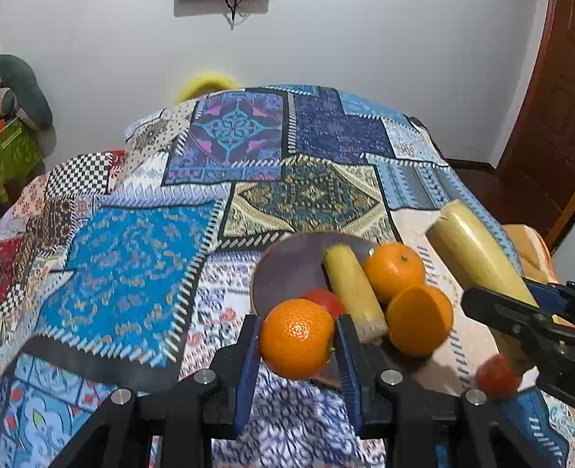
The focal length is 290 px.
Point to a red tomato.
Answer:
(324, 299)

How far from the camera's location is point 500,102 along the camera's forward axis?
1.515 meters

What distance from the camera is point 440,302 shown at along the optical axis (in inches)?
8.51

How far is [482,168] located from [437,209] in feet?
7.002

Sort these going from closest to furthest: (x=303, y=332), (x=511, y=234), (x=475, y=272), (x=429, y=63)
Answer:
1. (x=303, y=332)
2. (x=475, y=272)
3. (x=511, y=234)
4. (x=429, y=63)

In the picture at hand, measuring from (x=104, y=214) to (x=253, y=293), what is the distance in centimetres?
31.7

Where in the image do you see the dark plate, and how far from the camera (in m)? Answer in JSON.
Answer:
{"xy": [288, 267], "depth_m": 0.294}

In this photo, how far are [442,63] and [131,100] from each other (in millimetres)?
1706

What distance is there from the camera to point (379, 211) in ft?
1.335

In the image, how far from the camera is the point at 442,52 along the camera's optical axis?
4.038 feet

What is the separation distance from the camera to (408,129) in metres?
0.589

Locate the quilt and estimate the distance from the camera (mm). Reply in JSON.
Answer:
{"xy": [128, 271], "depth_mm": 289}

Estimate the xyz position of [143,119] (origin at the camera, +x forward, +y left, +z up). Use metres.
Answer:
(0.618, 0.368, 0.296)

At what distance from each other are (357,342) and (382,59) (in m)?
1.583

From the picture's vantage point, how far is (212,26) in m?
0.992

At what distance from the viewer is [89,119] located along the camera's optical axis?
1.095 meters

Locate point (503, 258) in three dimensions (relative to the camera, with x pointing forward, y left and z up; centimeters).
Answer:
(12.7, -12.2, -1.2)

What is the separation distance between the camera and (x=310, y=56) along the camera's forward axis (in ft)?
3.918

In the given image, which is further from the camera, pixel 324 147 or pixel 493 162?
pixel 493 162

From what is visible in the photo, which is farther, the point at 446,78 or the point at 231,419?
the point at 446,78
